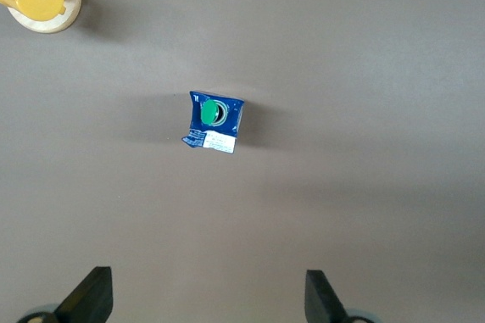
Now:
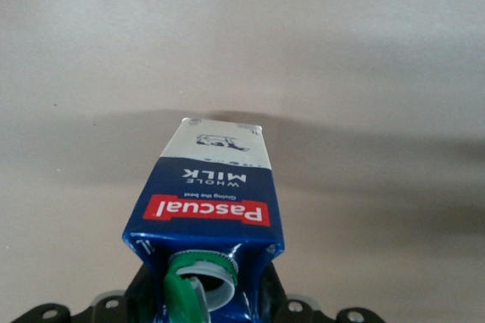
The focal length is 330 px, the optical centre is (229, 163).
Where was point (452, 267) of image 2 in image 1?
[425, 215]
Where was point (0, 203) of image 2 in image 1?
[122, 162]
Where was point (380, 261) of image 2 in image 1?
[377, 210]
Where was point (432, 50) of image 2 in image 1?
[400, 69]
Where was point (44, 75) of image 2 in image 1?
[171, 76]
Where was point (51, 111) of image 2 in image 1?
[171, 99]
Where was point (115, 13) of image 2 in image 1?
[220, 42]
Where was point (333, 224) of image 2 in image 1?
[346, 181]
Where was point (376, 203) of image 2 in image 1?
[373, 165]
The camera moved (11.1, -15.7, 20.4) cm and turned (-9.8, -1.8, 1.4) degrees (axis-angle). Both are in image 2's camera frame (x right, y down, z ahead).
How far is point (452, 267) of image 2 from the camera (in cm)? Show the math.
Same point in image 1: (425, 215)
Lens distortion: small
With the camera's turn undone = (425, 215) rotated by (9.8, 1.8, -1.4) degrees = (438, 154)
Shift in y = 154 - 267 = -113 px
Pixels from centre = 154 - 163 = -9 px
Depth = (focal length * move down - pixels from centre * move ahead) / shift = (330 * (-15.7) - (-9) * 20.4) / (-113) = (-5181 - (-183.6)) / (-113) = -4997.4 / (-113) = 44.2 cm
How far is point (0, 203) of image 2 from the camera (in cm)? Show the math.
Same point in image 1: (122, 162)
Lens distortion: small
With the camera's turn undone = (122, 162) rotated by (9.8, 1.8, -1.4) degrees = (131, 108)
Shift in x = 131 - 0 = 131 px
Pixels from centre = 131 - 229 = -98 px
Depth = (focal length * move right - pixels from centre * move ahead) / shift = (330 * 11.1 - (-98) * 20.4) / 131 = (3663 - (-1999.2)) / 131 = 5662.2 / 131 = 43.2 cm
